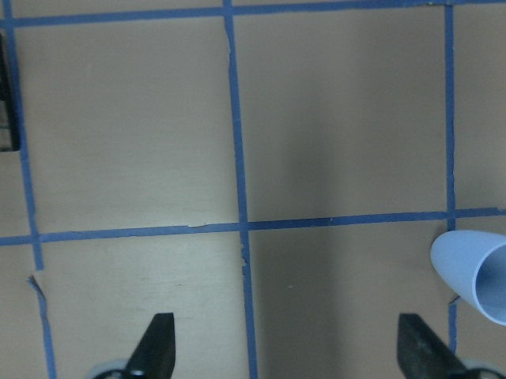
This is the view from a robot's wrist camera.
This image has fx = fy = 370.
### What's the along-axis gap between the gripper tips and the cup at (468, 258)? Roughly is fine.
The cup at (468, 258) is 7in ahead.

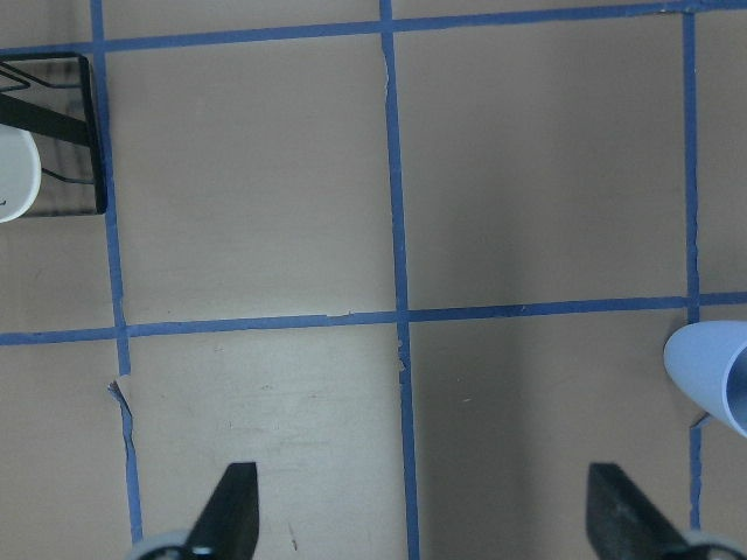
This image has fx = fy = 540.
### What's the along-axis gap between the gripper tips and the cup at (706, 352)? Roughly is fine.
The cup at (706, 352) is 9in ahead.

